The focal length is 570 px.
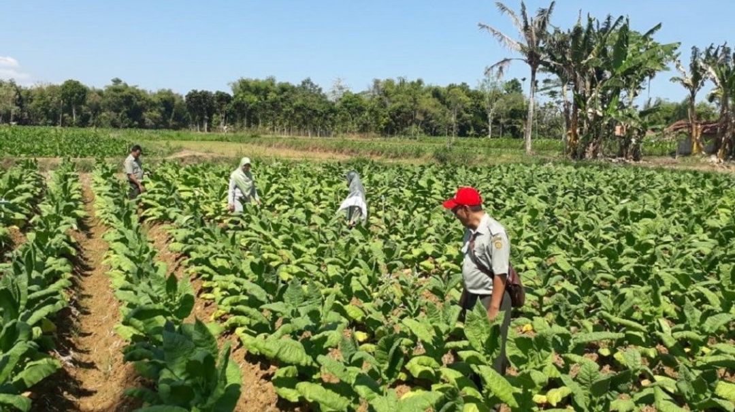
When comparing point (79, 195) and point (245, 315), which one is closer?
point (245, 315)

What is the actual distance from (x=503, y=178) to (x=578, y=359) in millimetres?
12036

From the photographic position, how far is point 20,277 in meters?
5.32

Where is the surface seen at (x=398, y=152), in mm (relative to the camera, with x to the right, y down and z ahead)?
(1885, -3231, 34656)

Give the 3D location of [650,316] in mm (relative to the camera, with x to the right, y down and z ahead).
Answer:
(2660, 1035, 5344)

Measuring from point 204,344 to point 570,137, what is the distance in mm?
28850

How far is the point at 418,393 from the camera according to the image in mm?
3775

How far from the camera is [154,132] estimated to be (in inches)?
2199

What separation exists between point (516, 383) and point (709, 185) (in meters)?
14.5

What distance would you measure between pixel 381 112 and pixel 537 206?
181 ft

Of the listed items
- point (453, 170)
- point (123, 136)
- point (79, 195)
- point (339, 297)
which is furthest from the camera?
point (123, 136)

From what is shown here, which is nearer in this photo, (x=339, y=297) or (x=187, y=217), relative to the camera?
(x=339, y=297)

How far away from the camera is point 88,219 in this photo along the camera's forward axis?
42.5 ft

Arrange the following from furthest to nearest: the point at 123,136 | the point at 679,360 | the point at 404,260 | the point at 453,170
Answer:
the point at 123,136, the point at 453,170, the point at 404,260, the point at 679,360

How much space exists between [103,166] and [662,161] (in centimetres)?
2979

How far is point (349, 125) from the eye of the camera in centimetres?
6712

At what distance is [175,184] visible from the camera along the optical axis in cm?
1361

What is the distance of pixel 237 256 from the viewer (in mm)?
6887

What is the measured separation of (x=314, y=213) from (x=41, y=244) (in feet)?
14.7

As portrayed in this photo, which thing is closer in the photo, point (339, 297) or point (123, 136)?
point (339, 297)

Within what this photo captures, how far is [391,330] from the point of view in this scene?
5.08m

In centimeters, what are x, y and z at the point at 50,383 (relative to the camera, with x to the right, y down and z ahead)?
(-281, 157, 505)

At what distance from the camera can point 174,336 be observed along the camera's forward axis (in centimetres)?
359
